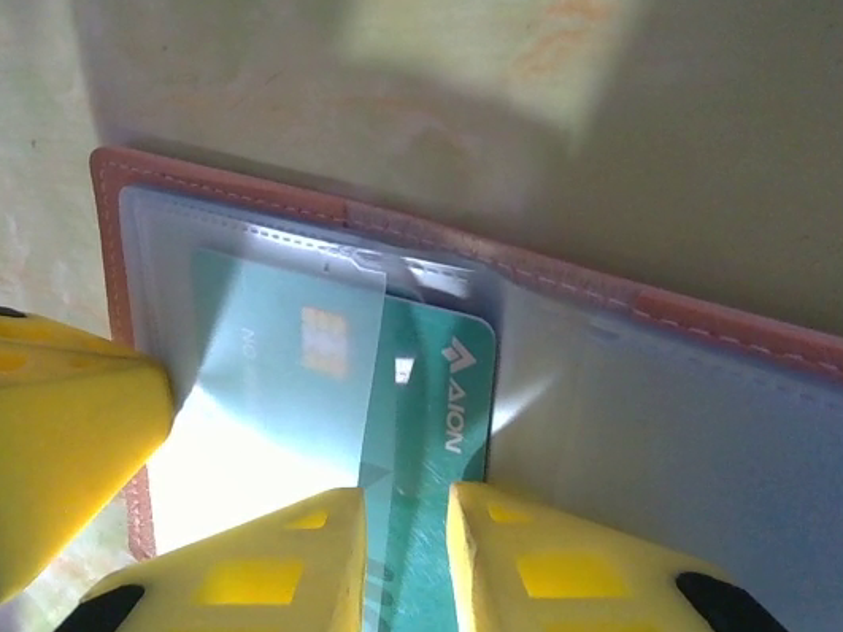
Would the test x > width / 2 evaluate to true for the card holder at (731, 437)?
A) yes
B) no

A) yes

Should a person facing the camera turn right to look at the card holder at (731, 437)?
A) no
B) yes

A) no

